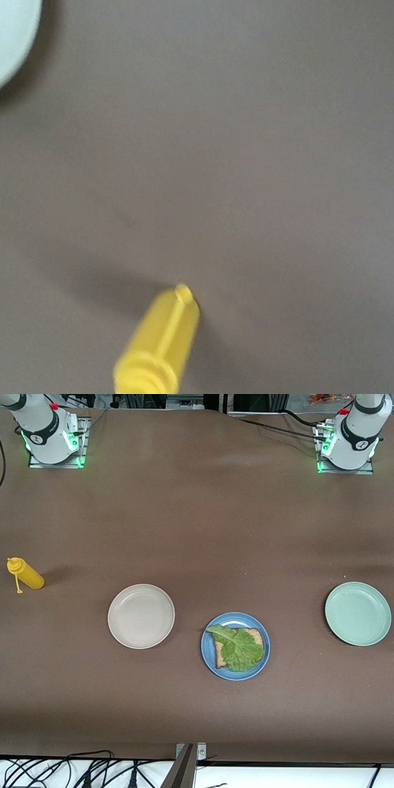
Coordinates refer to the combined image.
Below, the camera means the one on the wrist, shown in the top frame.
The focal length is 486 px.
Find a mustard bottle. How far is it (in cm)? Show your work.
Position in the image: (156, 356)
Opposite edges: (127, 344), (186, 363)
Size in the image = √((186 - 127)² + (363 - 344)²) = 62 px
Physical size ≈ 4.9 cm
Distance from the camera = focal length · physical size / size in the image = 486 · 4.9 / 62 = 38.4 cm
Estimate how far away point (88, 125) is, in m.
0.441
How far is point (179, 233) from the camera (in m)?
0.463
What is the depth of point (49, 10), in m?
0.414
